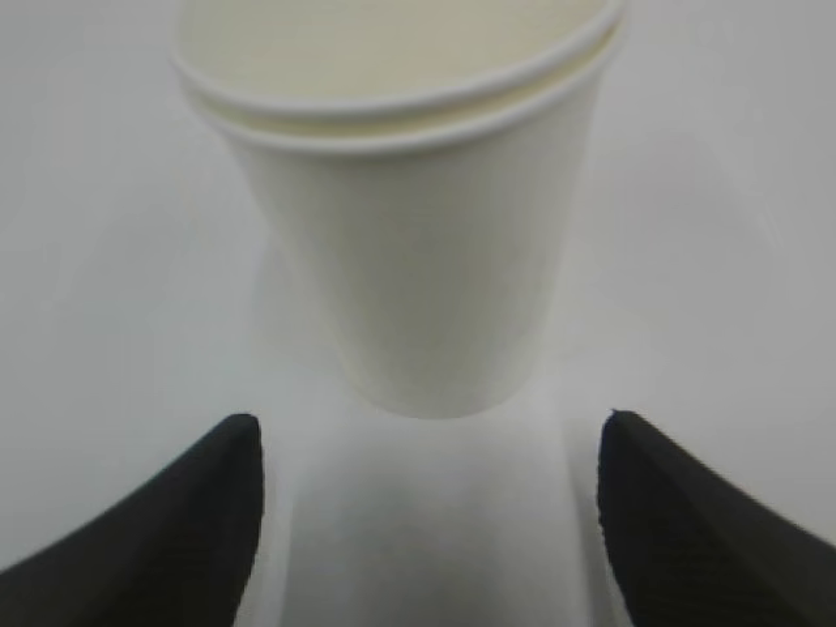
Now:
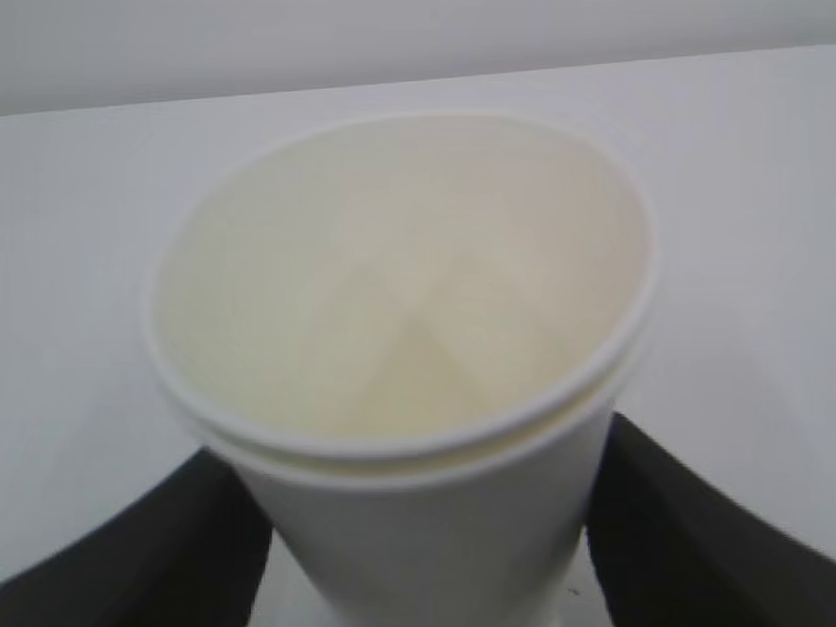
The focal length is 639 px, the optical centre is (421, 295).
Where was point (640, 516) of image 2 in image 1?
on the gripper
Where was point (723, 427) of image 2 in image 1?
[670, 223]
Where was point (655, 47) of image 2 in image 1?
out of view
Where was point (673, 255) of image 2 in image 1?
[643, 95]
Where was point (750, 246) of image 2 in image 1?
[713, 87]
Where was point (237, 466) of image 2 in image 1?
on the gripper
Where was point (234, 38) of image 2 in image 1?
out of view
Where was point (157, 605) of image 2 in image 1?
on the gripper
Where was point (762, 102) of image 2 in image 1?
out of view
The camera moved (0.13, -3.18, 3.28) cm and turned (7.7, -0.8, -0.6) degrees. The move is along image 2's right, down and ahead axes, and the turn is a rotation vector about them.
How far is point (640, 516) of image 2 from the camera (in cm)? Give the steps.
In image 1: it moves with the camera, so can't triangulate
Depth ≈ 9.1 cm
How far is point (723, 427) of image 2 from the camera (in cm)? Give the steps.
In image 1: (670, 223)
Lens distortion: small
Without the rotation = (670, 223) rotated by (-7.7, 0.8, 0.6) degrees = (679, 312)
Parallax in y = 312 - 427 = -115 px
Pixels from centre = 312 - 295 = 17 px
Depth = (focal length * move down - pixels from centre * move ahead) / parallax = (639 * (-3.18) - 17 * 3.28) / (-115) = (-2032.02 - 55.76) / (-115) = -2087.78 / (-115) = 18.2 cm
